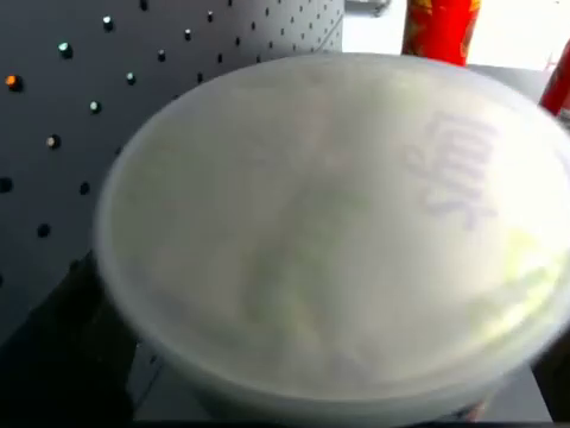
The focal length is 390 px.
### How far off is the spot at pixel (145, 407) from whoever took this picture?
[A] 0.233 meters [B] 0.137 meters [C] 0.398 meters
A

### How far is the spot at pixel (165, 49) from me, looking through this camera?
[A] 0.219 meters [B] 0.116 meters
A

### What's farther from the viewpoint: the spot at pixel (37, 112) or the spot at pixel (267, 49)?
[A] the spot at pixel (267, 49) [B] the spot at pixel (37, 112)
A

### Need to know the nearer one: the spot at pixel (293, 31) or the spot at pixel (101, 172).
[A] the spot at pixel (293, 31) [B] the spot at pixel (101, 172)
B

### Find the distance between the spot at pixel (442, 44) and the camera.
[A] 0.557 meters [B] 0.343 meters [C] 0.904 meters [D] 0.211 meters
B

